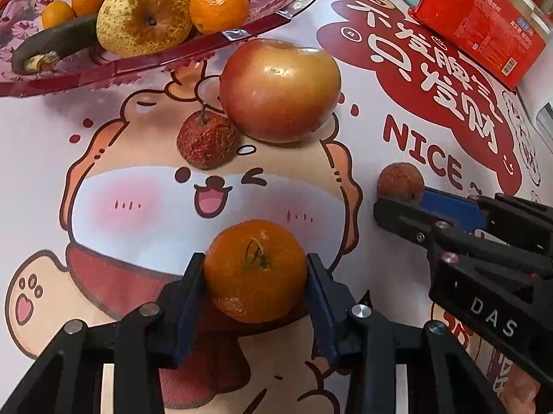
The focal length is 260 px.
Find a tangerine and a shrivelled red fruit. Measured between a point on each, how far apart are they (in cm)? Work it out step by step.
Tangerine: at (255, 270), depth ~ 9.5 cm
Shrivelled red fruit: at (206, 140), depth ~ 12.9 cm
Difference across the image ~ 6.0 cm
Depth difference = 12.9 - 9.5 = 3.4 cm
Total distance = sqrt(difference across the image**2 + depth difference**2) = sqrt(6.0**2 + 3.4**2) = 6.9 cm
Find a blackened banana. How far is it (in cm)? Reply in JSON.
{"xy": [56, 43], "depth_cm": 12.0}
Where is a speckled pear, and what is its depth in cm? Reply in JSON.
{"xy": [143, 16], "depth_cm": 12.9}
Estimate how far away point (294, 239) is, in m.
0.108
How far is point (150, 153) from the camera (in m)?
0.148
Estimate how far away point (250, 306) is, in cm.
9.5
